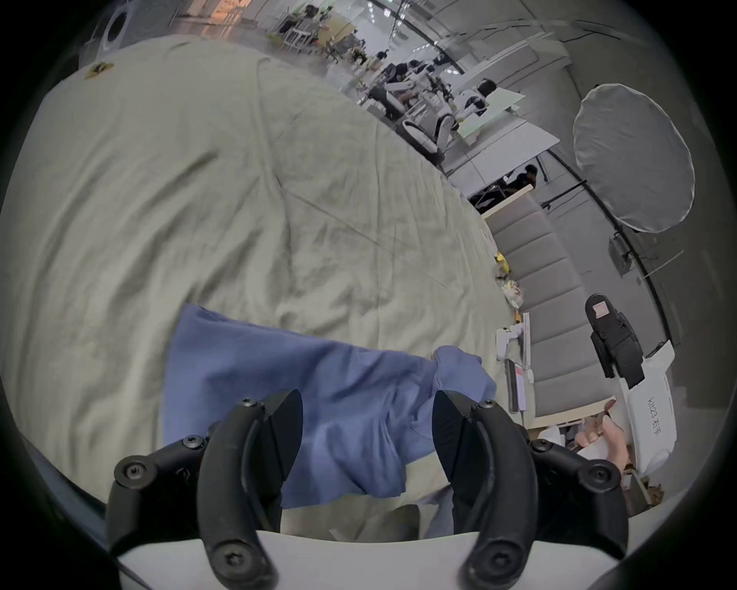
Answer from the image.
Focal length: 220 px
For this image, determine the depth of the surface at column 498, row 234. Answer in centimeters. 105.0 centimeters.
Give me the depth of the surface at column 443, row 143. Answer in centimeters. 230.3 centimeters.
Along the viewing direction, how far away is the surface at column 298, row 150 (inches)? 11.7 inches.
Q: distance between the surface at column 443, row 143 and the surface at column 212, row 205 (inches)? 121.3 inches.
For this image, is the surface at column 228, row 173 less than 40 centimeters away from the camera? Yes.
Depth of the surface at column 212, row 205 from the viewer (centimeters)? 17.5 centimeters.
